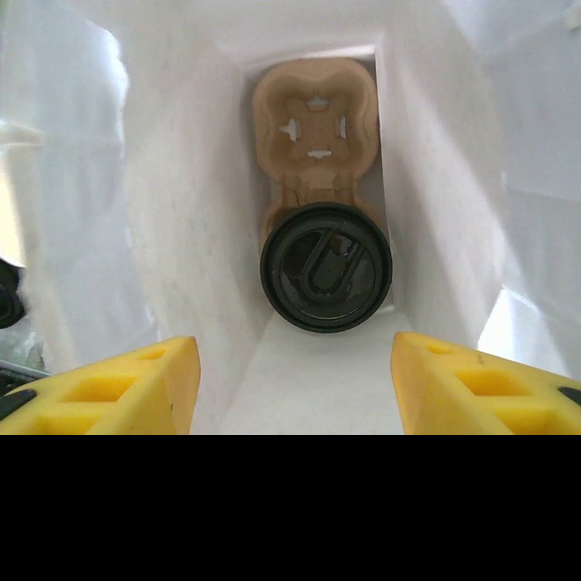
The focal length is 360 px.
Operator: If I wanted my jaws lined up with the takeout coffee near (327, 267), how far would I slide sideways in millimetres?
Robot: Right 22 millimetres
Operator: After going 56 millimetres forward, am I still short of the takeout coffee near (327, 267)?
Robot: Yep
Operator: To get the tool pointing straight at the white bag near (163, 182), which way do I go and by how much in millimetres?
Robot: Left 63 millimetres / up 14 millimetres
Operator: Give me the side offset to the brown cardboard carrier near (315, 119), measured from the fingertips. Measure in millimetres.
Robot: Right 22 millimetres
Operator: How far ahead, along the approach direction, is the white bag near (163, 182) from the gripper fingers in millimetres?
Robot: Around 93 millimetres
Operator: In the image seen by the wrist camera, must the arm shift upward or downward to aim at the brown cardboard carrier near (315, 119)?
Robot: Up
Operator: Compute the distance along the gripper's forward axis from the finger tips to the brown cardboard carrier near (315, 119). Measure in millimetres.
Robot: Around 269 millimetres
